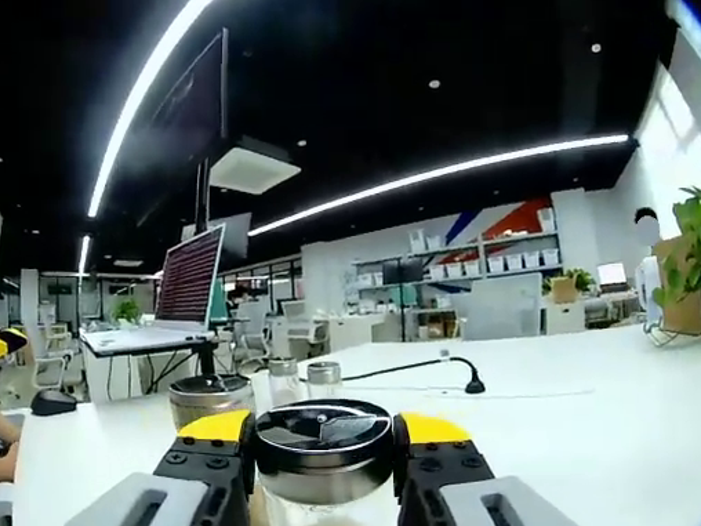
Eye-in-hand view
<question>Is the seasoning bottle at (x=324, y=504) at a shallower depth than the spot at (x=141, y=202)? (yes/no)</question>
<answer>yes</answer>
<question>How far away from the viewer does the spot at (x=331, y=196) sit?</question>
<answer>The camera is separated from the spot at (x=331, y=196) by 441cm.</answer>
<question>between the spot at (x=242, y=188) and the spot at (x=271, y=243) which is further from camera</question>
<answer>In this photo, of the spot at (x=242, y=188) and the spot at (x=271, y=243), the more distant one is the spot at (x=271, y=243).</answer>
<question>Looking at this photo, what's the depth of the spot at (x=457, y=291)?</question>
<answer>From the lens, the spot at (x=457, y=291) is about 493cm away.</answer>
